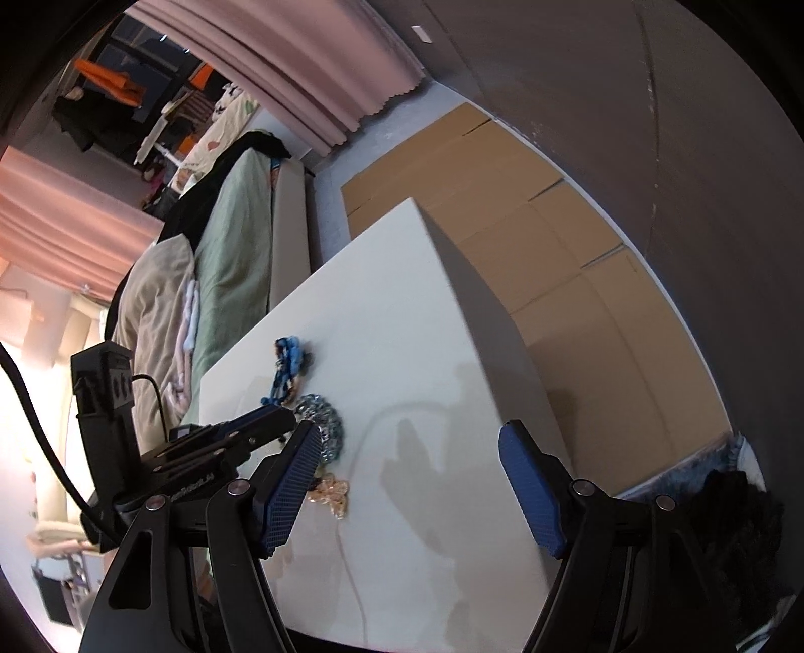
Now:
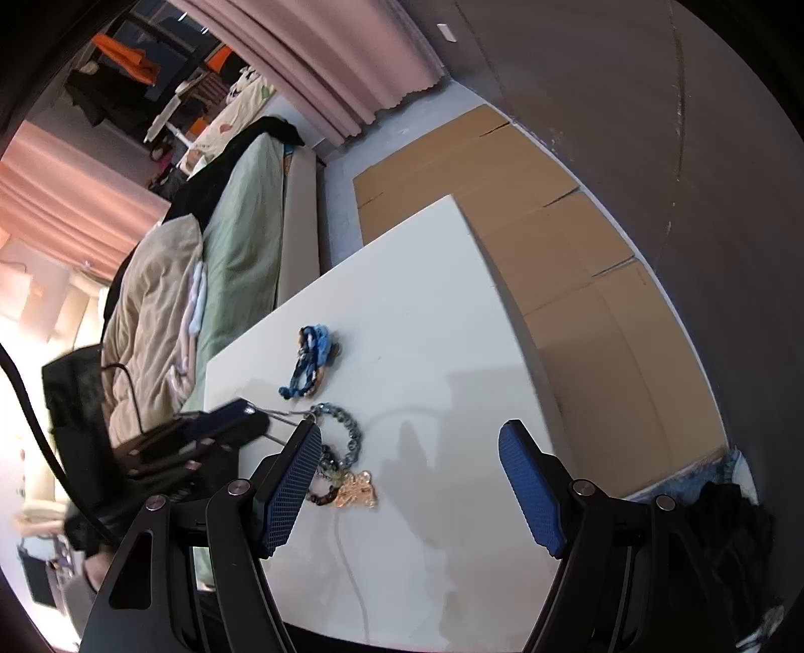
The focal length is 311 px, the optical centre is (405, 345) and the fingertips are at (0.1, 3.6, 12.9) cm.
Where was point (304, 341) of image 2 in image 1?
[280, 353]
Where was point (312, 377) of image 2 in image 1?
[288, 387]
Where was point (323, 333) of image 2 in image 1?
[295, 343]
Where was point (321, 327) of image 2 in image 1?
[293, 338]
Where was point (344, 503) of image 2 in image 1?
[331, 506]
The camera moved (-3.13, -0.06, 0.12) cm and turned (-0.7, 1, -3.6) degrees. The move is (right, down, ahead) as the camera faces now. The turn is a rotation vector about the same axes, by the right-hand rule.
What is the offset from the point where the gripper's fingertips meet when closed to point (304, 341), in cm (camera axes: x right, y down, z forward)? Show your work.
Same point in image 1: (280, 353)
Lens distortion: too large to triangulate
Estimated depth: about 28.3 cm
Right of the camera: about -9.6 cm
Down from the camera: about -0.4 cm
From the fingertips = (right, down, depth) - fingertips = (-9.6, -0.4, 28.3) - (0.1, 3.6, 12.9) = (-9.7, -4.0, 15.4) cm
Is that point where the fingertips would close? no
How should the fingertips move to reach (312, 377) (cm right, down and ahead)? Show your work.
Same point in image 1: (288, 387)
Lens distortion: too large to triangulate
Estimated depth: about 27.0 cm
Right of the camera: about -8.4 cm
Down from the camera: about 2.9 cm
From the fingertips = (right, down, depth) - fingertips = (-8.4, 2.9, 27.0) - (0.1, 3.6, 12.9) = (-8.5, -0.7, 14.1) cm
Is that point where the fingertips would close? no
